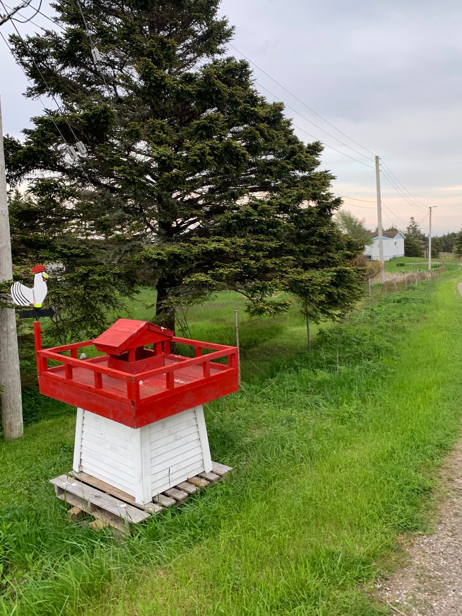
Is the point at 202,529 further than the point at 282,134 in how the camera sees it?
No

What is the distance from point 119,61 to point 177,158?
9.41 ft

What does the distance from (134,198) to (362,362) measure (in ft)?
20.1

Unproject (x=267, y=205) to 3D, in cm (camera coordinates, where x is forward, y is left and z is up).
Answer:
(874, -77, 216)

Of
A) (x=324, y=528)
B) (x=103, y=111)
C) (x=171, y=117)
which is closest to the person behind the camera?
(x=324, y=528)

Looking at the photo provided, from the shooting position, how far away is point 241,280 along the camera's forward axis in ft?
29.1

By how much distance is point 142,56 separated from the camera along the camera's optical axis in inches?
335

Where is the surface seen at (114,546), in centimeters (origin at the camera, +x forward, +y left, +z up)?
(372, 102, -210)

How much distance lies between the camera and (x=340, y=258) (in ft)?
32.6

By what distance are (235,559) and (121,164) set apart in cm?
721

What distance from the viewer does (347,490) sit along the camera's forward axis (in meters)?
4.31

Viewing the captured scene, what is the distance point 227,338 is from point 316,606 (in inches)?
351

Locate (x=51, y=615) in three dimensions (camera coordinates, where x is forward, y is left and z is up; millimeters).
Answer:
(2956, 1258, -2145)

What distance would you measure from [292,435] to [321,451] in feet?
1.72

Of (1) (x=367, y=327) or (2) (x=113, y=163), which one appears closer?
(2) (x=113, y=163)

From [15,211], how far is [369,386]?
295 inches

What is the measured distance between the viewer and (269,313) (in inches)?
325

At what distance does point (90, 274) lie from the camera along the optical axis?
7.76 metres

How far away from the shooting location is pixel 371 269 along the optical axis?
29.0 m

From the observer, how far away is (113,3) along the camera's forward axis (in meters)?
8.90

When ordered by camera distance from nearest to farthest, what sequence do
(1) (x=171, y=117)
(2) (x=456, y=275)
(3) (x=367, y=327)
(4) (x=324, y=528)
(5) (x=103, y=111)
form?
(4) (x=324, y=528) < (5) (x=103, y=111) < (1) (x=171, y=117) < (3) (x=367, y=327) < (2) (x=456, y=275)

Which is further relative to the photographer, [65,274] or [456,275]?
[456,275]

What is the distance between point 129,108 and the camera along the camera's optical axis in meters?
9.11
